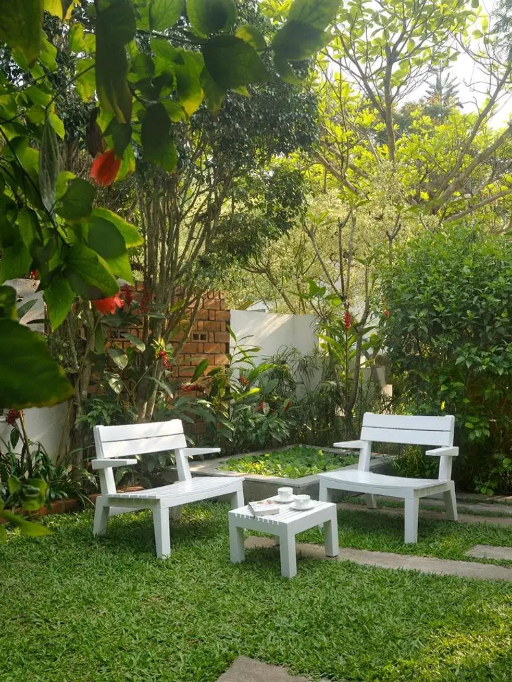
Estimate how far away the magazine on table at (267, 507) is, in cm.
429.7
